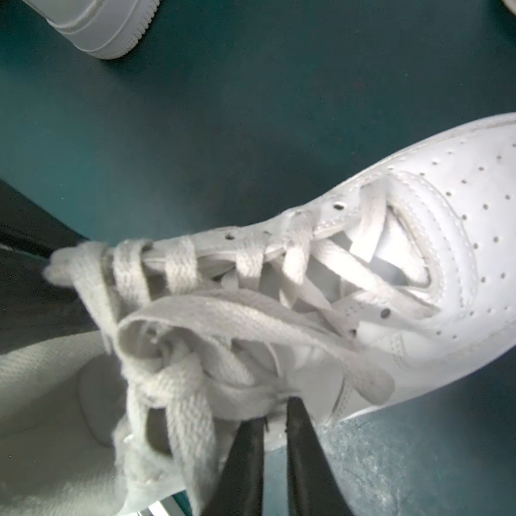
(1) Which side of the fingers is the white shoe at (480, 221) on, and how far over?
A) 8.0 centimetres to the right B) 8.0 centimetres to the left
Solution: A
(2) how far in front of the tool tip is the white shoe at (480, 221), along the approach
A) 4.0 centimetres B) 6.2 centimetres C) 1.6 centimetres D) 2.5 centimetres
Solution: A
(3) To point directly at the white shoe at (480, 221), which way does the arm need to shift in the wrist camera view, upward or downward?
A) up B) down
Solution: A
